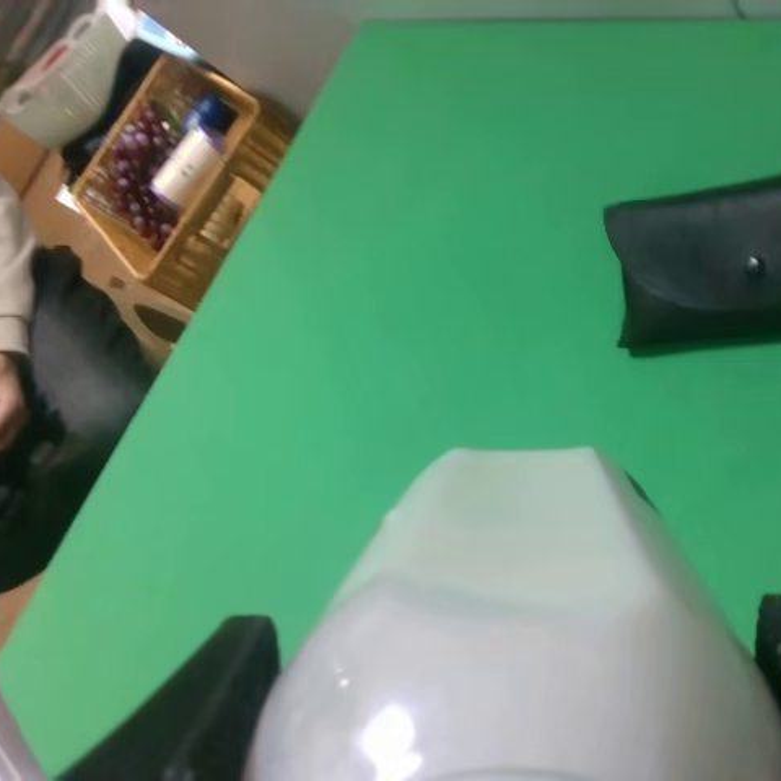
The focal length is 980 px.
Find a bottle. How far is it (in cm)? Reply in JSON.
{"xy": [181, 179], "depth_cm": 168.7}
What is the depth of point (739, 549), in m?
0.44
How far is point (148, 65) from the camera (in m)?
1.88
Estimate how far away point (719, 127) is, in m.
0.57
